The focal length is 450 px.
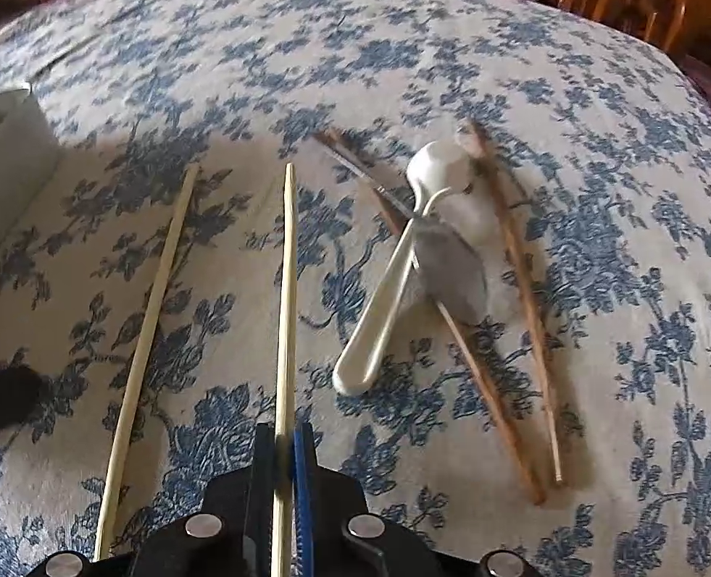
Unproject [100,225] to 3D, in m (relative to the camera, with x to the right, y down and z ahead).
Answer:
(-0.127, -0.035, 0.198)

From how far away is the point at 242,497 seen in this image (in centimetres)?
8.4

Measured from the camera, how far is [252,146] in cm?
23.4

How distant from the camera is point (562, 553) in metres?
0.118

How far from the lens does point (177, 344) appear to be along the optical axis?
0.522 feet

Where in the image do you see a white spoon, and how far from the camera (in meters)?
[388, 305], 0.168 meters

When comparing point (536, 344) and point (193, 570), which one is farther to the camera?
point (536, 344)

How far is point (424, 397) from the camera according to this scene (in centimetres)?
15.1

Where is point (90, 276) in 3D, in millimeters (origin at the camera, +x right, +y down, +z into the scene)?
(-119, -7, 177)

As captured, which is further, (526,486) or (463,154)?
(463,154)

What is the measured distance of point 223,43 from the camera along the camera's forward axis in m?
0.334

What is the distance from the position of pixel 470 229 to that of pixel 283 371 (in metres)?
0.112

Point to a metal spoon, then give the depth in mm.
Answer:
(453, 276), 173 mm

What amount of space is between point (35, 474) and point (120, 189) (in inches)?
6.10

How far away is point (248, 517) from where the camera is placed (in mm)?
77

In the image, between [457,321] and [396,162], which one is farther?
[396,162]

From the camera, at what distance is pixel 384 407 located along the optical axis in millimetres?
148

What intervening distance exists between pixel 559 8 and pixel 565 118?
2.376 ft

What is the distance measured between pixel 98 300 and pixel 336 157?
137 millimetres
